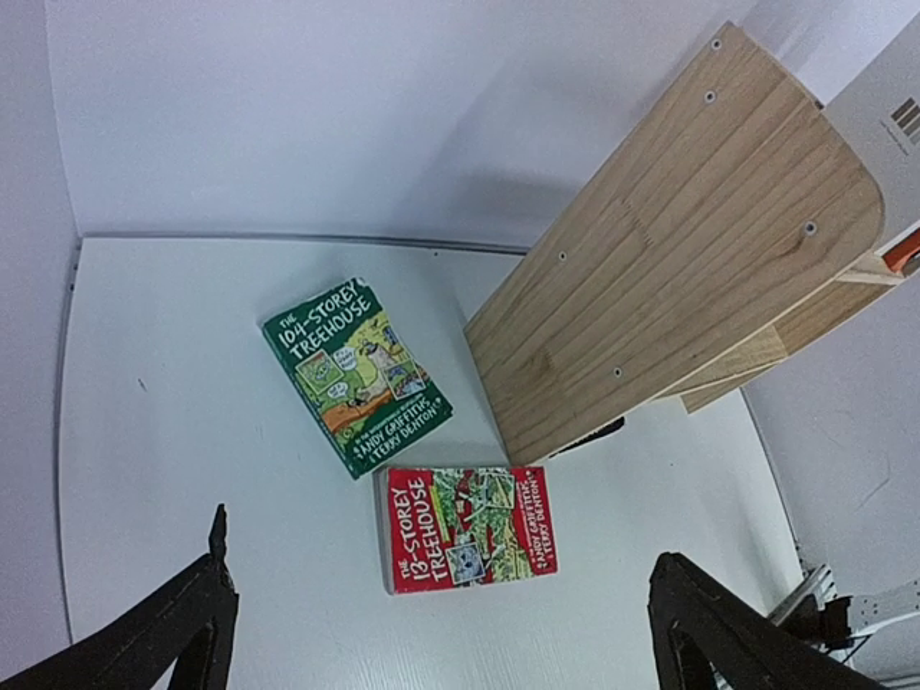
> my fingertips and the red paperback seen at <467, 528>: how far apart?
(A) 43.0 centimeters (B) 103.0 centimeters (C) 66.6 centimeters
(A) 43.0 centimeters
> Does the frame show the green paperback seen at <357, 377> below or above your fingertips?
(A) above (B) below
(A) above
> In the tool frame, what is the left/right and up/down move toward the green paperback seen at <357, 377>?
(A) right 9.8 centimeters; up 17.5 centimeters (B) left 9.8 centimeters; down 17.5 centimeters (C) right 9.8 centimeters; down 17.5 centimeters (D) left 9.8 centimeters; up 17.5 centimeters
(B) left 9.8 centimeters; down 17.5 centimeters
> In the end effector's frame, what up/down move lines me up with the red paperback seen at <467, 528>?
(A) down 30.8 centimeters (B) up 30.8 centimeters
(A) down 30.8 centimeters
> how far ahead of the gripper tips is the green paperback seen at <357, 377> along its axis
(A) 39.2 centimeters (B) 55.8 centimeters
(A) 39.2 centimeters
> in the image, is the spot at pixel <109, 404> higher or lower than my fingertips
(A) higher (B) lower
(A) higher
